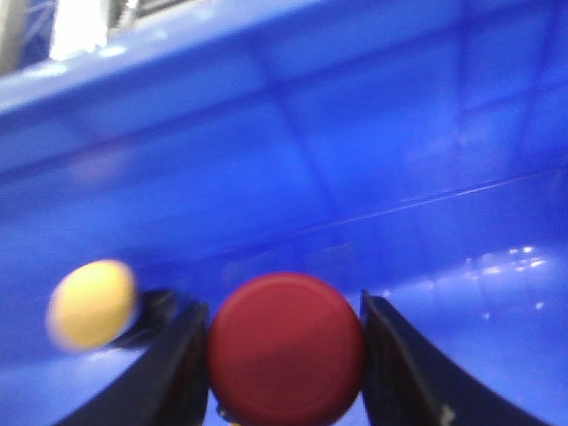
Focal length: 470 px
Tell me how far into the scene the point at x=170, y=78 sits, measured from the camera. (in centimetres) ~13.7 cm
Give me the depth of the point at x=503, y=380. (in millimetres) ~208 mm
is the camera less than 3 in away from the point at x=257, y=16 no
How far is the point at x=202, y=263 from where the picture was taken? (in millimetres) ~263 mm
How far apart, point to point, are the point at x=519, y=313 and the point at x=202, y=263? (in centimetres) ~15.9 cm
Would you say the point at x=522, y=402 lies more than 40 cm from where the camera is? no
